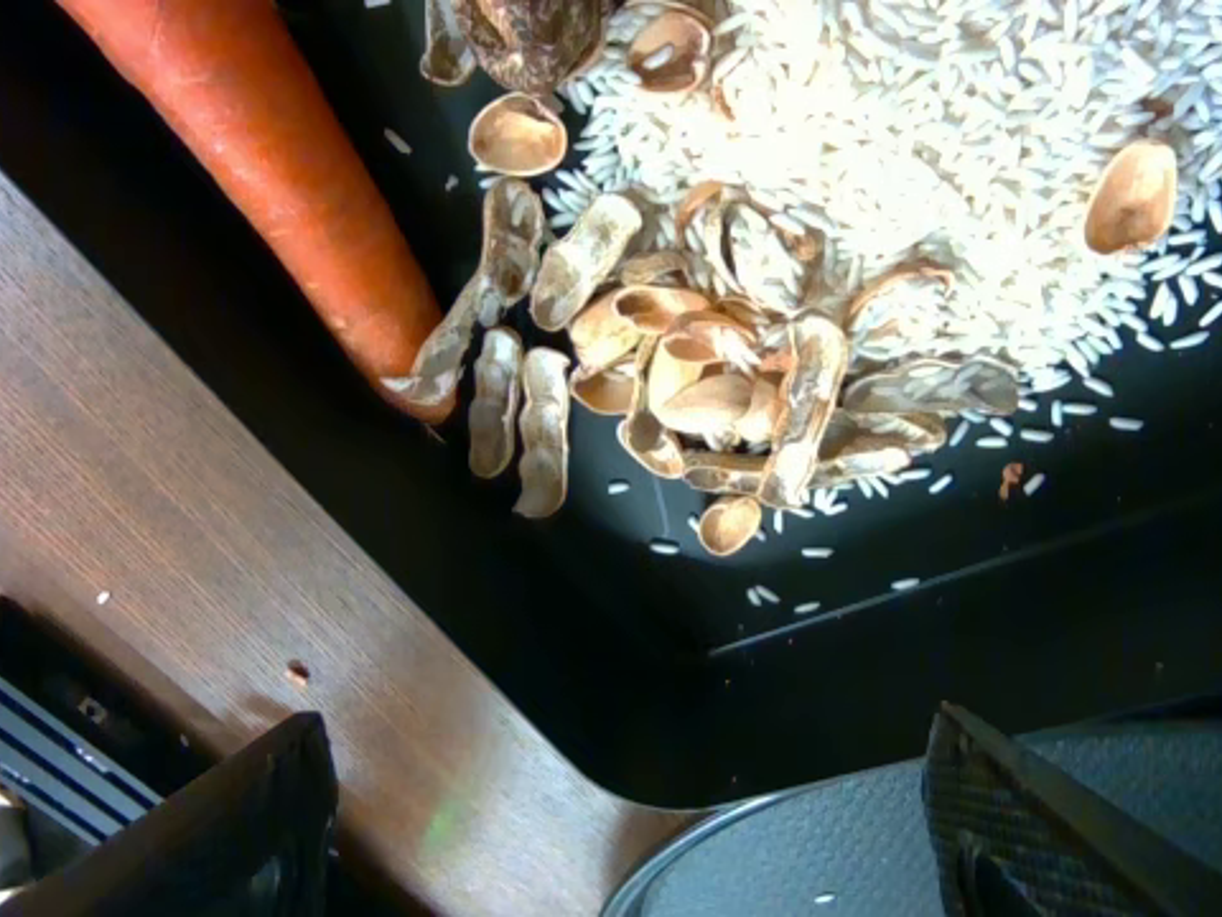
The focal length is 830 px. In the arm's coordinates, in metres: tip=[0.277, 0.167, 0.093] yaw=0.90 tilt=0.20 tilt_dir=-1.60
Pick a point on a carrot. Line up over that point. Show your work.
Carrot: pixel (207, 52)
Spot straight below the gripper: (700, 404)
Error right in the image ≈ -0.082 m
Error up in the image ≈ 0.063 m
Image right, in the arm's axes = (cos(yaw), sin(yaw)) = (cos(0.90), sin(0.90)) = (0.622, 0.783)
Image up, in the arm's axes = (-sin(yaw), cos(yaw)) = (-0.783, 0.622)
Move = error right · image right + error up · image up = -0.082 · (0.622, 0.783) + 0.063 · (-0.783, 0.622) = (-0.100, -0.025) m
Target = tip + move = (0.277, 0.167) + (-0.100, -0.025) = (0.177, 0.142) m
Length of the move = √((-0.100)² + (-0.025)²) = 0.103 m
Lined up before the move (within 0.02 m)? 0.103 ≥ 0.02, so no
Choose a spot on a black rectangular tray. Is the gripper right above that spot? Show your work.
Black rectangular tray: pixel (1207, 564)
Spot straight below the gripper: (700, 404)
Error right in the image ≈ 0.105 m
Error up in the image ≈ -0.026 m
Image right, in the arm's axes = (cos(yaw), sin(yaw)) = (cos(0.90), sin(0.90)) = (0.622, 0.783)
Image up, in the arm's axes = (-sin(yaw), cos(yaw)) = (-0.783, 0.622)
Move = error right · image right + error up · image up = 0.105 · (0.622, 0.783) + (-0.026) · (-0.783, 0.622) = (0.086, 0.066) m
Target = tip + move = (0.277, 0.167) + (0.086, 0.066) = (0.363, 0.233) m
Length of the move = √(0.086² + 0.066²) = 0.108 m
Lined up (within 0.02 m)? 0.108 ≥ 0.02, so no
